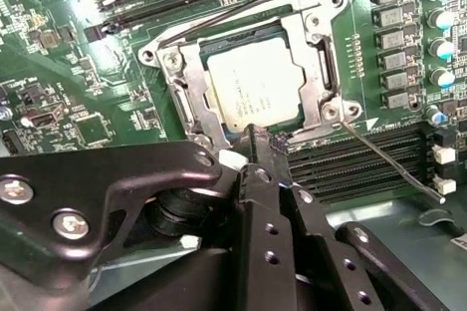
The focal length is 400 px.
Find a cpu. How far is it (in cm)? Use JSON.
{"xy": [253, 83], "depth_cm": 19.4}
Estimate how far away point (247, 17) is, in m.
0.184
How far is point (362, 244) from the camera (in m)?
0.109
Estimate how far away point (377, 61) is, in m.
0.194
